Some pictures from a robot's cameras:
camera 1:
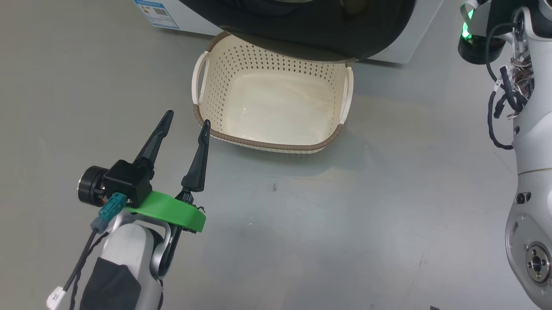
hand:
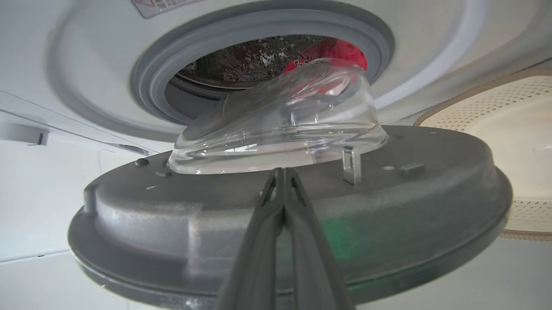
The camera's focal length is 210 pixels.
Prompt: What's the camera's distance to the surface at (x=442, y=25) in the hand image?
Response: 16.4 cm

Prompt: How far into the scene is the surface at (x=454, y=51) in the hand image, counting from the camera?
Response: 19.8 cm

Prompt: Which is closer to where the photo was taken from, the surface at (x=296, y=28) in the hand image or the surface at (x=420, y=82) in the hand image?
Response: the surface at (x=296, y=28) in the hand image

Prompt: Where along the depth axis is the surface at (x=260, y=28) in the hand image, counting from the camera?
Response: 15.7 cm

